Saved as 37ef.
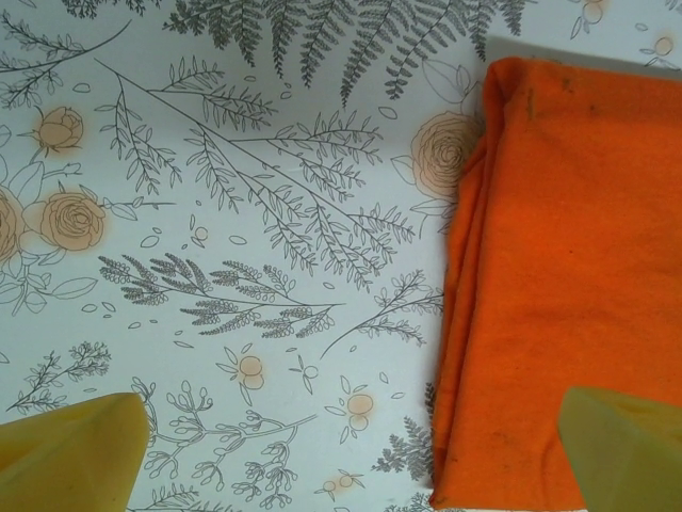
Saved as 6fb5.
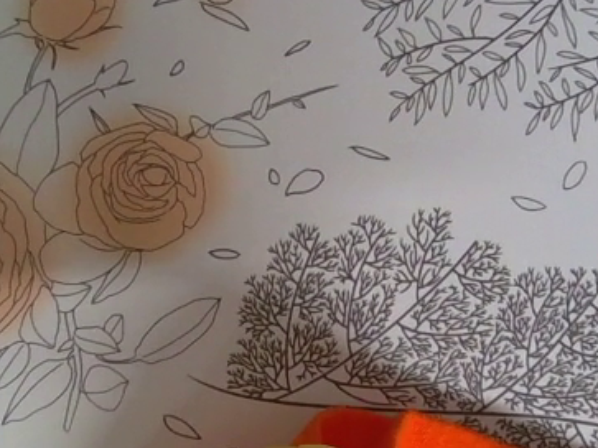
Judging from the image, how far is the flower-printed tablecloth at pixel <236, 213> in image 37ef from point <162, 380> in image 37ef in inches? 3.5 inches.
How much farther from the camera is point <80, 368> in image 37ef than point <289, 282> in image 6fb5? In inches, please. 2.3 inches.
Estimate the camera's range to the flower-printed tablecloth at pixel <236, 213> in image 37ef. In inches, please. 7.5 inches.
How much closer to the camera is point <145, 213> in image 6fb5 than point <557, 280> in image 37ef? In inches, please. 2.6 inches.
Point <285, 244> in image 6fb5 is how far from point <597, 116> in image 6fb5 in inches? 2.9 inches.
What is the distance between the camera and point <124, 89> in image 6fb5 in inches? 5.1 inches.
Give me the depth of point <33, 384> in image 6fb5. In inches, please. 5.1 inches.
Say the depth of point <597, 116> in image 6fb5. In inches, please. 5.6 inches.
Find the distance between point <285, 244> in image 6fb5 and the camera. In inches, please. 5.3 inches.
